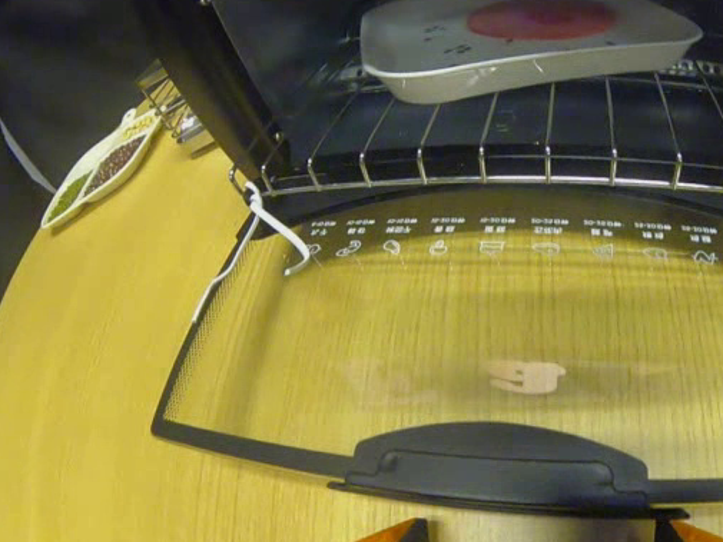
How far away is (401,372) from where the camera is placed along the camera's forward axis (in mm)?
179

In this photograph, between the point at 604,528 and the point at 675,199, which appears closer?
the point at 604,528

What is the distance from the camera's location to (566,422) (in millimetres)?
141

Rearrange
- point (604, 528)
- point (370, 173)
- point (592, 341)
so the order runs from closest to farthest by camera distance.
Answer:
point (604, 528) → point (592, 341) → point (370, 173)

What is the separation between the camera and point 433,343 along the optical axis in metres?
0.181

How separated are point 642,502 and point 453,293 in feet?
0.397

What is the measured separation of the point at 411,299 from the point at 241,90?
0.147 m

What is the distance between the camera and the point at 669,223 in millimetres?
179

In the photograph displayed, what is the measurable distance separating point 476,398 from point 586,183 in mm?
111

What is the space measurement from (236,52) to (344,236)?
128 mm

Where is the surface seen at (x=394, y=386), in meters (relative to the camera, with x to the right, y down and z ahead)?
(0.012, 0.051, 0.176)

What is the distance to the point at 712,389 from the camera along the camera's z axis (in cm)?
12.4

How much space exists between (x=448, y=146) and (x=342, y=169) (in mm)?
52

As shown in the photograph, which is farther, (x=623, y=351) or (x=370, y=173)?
(x=370, y=173)

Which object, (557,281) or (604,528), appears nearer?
(604,528)

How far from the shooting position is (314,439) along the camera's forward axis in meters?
0.174

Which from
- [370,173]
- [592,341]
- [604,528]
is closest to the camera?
[604,528]

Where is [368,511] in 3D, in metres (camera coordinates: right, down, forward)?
(-0.005, 0.099, 0.150)

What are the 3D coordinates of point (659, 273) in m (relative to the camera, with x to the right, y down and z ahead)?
(0.123, -0.002, 0.164)

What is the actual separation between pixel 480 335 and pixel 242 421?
0.114m

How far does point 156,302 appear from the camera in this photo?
0.921ft

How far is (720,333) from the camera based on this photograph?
0.136m

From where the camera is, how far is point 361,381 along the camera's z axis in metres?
0.183
